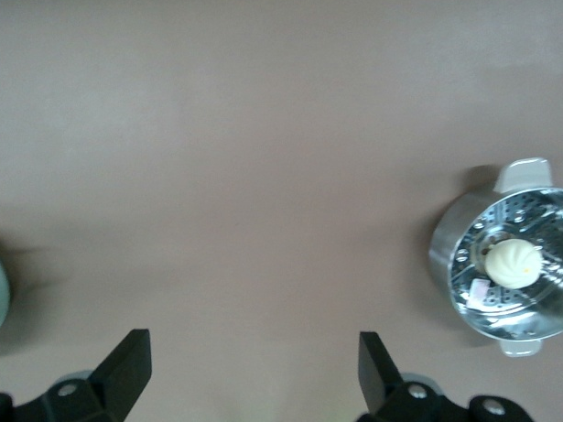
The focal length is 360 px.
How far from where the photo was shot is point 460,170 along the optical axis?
552 mm

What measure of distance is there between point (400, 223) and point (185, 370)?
464mm

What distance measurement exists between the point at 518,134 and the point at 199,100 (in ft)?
1.603

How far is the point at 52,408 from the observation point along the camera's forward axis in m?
0.098

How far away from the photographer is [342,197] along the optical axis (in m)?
0.564

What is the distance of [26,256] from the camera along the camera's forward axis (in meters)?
0.591

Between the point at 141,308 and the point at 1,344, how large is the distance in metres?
0.273

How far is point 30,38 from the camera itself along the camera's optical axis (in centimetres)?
50.7

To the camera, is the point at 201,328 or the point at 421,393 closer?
the point at 421,393

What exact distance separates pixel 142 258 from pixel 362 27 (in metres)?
0.496

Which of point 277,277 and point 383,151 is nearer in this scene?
point 383,151

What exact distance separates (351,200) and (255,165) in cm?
16.0

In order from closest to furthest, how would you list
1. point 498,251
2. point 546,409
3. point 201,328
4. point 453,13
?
1. point 453,13
2. point 498,251
3. point 201,328
4. point 546,409

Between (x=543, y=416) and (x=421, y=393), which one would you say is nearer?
(x=421, y=393)

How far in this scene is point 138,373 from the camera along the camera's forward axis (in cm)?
13.9

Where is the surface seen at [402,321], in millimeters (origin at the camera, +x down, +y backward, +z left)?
(195, -620, -212)

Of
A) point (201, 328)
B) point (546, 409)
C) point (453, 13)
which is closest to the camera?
point (453, 13)

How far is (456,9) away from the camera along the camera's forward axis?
0.496 m

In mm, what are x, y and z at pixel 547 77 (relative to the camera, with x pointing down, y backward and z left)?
(-197, -517, -393)

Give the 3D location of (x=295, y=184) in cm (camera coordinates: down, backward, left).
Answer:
(-4.2, -55.9, -2.2)

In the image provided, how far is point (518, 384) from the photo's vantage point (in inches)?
25.64

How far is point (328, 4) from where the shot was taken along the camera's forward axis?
0.495 metres

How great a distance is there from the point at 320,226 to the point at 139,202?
294 mm
